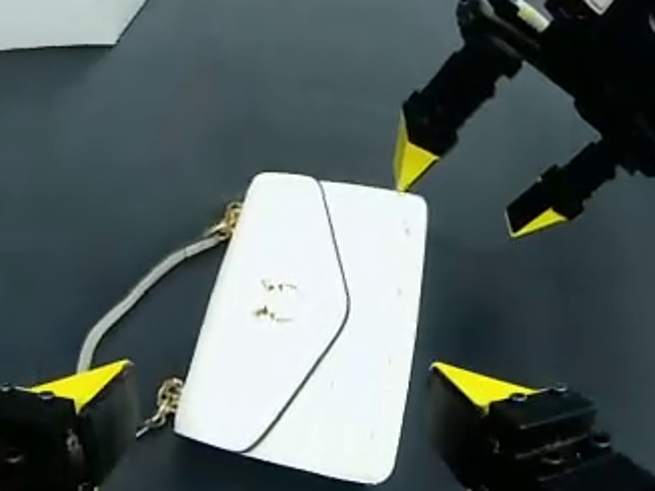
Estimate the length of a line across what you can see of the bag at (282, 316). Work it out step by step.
Real span ≈ 13.2 cm
Endpoints: (210, 300), (413, 345)
Apparent span = √((413 − 210)² + (345 − 300)²) = 208 px
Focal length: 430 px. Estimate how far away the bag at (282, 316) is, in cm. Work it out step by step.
Distance from the camera = focal length × real span / apparent span = 430 × 13.2 / 208 = 27.3 cm
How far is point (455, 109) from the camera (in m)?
0.172
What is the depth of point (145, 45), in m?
0.476
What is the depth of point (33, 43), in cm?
47.9
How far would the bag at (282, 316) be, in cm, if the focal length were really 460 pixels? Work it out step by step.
Distance from the camera = focal length × real span / apparent span = 460 × 13.2 / 208 = 29.2 cm
